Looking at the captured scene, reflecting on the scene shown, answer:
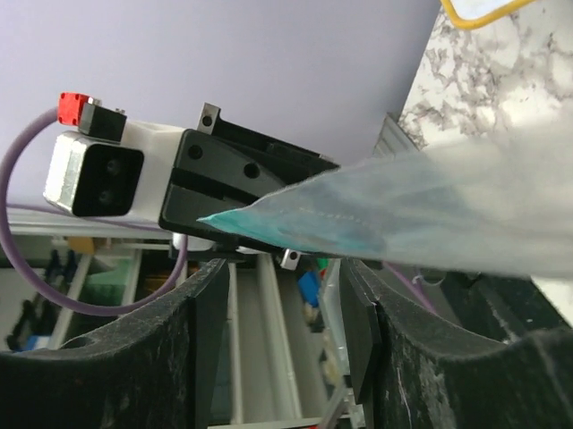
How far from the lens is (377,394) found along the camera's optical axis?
0.281ft

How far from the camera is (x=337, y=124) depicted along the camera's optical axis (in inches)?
29.56

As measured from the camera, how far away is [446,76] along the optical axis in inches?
22.94

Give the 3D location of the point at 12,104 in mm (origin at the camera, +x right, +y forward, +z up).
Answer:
(-444, 643, 179)

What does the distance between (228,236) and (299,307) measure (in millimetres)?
2828

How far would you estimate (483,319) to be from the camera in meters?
0.474

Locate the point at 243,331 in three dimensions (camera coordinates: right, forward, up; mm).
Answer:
(-280, 2593, -779)

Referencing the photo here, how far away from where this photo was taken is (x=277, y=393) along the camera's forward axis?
2262 millimetres

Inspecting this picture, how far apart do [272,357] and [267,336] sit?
173 mm

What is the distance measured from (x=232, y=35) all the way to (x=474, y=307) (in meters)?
0.544

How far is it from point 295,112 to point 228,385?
5.801 ft

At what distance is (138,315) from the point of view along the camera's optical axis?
0.092 m

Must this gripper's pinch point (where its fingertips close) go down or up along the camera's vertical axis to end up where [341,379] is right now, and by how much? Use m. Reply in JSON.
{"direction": "down", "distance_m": 0.360}

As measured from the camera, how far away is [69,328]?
2212mm

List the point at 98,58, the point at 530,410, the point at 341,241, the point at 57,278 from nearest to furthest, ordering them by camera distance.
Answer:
1. the point at 530,410
2. the point at 341,241
3. the point at 98,58
4. the point at 57,278

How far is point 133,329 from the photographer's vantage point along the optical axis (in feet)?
0.268

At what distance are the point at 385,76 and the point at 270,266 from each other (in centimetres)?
224.7

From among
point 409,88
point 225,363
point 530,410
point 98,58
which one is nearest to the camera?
point 530,410

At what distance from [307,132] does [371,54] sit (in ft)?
0.595

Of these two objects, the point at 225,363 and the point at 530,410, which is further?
the point at 225,363

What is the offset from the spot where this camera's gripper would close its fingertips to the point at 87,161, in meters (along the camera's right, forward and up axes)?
(-0.099, 0.048, 0.046)

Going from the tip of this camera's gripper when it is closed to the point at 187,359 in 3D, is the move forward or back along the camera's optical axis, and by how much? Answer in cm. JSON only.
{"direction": "back", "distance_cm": 5.5}

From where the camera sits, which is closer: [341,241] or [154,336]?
[154,336]

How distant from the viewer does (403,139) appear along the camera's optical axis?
702mm

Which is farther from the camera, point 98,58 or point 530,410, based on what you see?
point 98,58

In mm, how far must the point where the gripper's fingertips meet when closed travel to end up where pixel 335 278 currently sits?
881

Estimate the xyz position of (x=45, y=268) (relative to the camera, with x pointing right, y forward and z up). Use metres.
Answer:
(-1.592, 2.611, -0.359)
